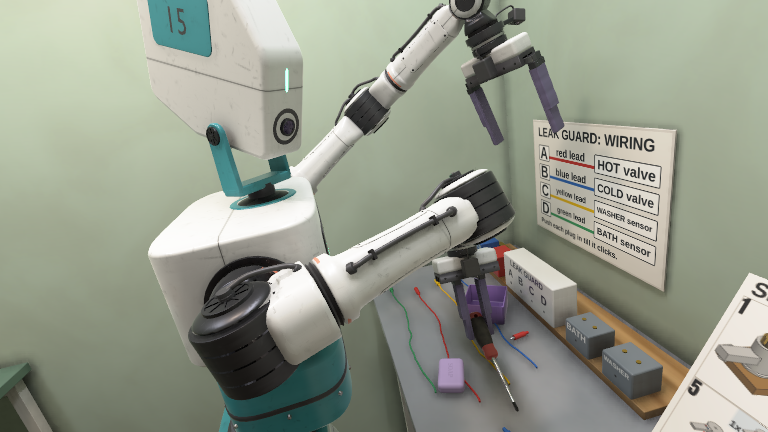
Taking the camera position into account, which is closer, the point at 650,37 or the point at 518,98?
the point at 650,37

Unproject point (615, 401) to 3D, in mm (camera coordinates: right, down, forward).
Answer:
(406, 326, 659)

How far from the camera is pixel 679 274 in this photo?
27.11 inches

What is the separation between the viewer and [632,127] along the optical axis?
0.712 metres

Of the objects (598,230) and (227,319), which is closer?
(227,319)

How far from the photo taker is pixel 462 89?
3.720ft

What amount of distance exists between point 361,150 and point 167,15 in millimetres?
675

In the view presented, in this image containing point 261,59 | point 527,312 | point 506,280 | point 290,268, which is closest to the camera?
point 290,268

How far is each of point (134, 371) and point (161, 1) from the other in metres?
1.164

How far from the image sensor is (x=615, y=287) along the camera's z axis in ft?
2.832

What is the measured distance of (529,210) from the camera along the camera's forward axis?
117.0 cm

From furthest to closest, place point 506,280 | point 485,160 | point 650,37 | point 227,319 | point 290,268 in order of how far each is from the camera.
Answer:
1. point 485,160
2. point 506,280
3. point 650,37
4. point 290,268
5. point 227,319

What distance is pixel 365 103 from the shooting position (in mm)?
795

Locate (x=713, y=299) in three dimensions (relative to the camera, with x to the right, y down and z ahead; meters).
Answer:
(0.556, 0.141, 0.634)

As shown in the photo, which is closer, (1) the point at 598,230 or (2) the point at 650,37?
(2) the point at 650,37

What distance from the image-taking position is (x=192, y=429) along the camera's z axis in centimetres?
129.5

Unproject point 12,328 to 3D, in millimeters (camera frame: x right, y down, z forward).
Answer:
(-1080, 327, 1091)

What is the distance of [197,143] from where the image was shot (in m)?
1.042

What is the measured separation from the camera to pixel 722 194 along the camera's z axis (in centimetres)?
58.2

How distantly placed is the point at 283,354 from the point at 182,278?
164 mm

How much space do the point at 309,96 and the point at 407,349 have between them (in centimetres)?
72.6

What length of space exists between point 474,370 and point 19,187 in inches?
48.75

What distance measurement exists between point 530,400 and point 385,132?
2.563 ft
